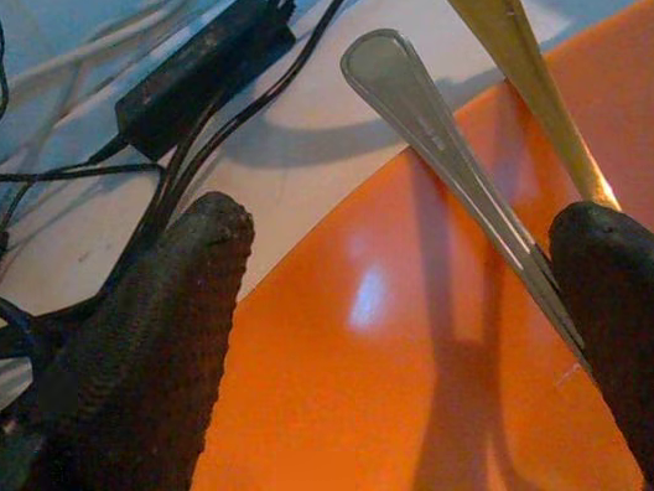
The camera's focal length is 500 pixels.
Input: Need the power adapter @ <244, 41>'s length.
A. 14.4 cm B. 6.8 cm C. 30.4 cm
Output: A
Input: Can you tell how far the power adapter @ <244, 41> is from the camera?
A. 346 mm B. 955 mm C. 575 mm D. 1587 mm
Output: A
